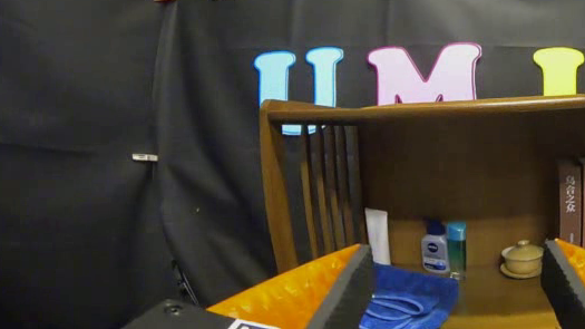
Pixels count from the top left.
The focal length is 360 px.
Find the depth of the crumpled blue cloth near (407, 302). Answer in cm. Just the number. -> 50
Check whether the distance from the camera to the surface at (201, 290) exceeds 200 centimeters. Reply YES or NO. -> NO
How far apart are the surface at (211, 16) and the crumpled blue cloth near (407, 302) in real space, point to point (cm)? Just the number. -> 132
